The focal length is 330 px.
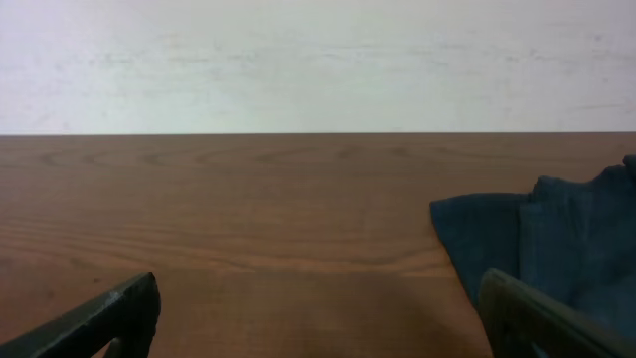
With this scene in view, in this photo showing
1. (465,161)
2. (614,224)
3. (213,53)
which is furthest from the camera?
(213,53)

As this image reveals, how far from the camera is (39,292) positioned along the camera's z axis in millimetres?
305

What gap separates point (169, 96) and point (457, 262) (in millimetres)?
551

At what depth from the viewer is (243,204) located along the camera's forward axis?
0.417 meters

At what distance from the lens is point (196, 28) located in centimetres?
53.4

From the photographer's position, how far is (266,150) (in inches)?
21.53

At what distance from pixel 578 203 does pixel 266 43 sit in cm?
48.7

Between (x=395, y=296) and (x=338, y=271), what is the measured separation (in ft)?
0.191

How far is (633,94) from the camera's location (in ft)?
1.731

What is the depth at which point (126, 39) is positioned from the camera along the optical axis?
55.3cm

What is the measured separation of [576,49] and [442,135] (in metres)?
0.232

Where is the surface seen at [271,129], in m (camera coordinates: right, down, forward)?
(-0.088, -0.093, 0.613)

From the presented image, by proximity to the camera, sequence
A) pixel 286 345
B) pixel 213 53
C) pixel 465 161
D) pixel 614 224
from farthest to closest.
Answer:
1. pixel 213 53
2. pixel 465 161
3. pixel 614 224
4. pixel 286 345

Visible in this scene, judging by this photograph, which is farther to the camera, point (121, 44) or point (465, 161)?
point (121, 44)

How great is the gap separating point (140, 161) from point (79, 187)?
0.092m

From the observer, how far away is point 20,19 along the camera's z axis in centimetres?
55.4

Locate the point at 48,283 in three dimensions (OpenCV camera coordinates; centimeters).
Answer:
(-26.4, 10.2, 31.4)

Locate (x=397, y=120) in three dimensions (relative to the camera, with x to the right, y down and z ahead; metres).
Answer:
(0.142, -0.104, 0.581)

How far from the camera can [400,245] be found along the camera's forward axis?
344 mm

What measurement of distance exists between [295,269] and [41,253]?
282 mm

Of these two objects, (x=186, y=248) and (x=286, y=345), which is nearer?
(x=286, y=345)

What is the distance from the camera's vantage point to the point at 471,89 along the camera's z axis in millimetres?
544

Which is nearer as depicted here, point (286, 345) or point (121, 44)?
point (286, 345)
